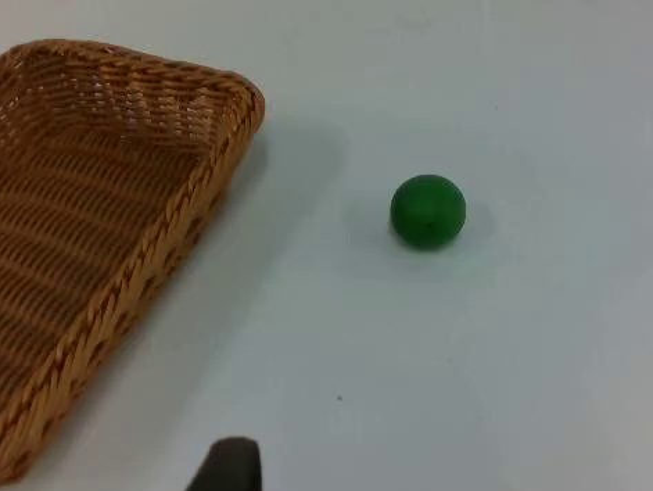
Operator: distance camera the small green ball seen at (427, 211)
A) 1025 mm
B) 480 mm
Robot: B)
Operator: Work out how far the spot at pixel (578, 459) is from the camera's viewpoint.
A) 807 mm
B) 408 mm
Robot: B)
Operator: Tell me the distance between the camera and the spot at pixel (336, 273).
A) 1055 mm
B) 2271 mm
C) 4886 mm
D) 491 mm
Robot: D)
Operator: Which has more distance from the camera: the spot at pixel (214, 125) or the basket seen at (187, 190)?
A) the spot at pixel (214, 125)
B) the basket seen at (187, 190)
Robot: A)
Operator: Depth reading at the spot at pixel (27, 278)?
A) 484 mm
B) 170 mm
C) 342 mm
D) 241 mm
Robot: A)
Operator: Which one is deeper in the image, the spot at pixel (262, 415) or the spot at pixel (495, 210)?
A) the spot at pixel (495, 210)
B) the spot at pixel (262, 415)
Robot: A)
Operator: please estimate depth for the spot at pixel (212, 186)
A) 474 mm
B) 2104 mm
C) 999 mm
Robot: A)
